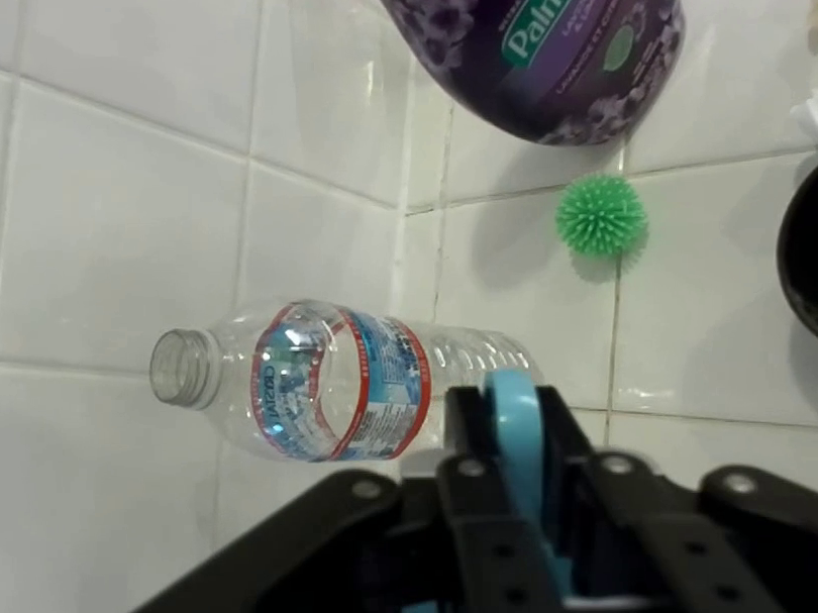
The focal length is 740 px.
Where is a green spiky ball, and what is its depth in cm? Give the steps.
Pixel: (600, 209)
Edge pixels: (556, 215), (645, 215)
Apparent size = 645 - 556 = 89 px
Actual size ~ 3.9 cm
Distance = focal length * actual size / apparent size = 740 * 3.9 / 89 = 32.4 cm
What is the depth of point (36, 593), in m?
0.302
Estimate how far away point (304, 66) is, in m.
0.400
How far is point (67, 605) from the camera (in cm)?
31.1
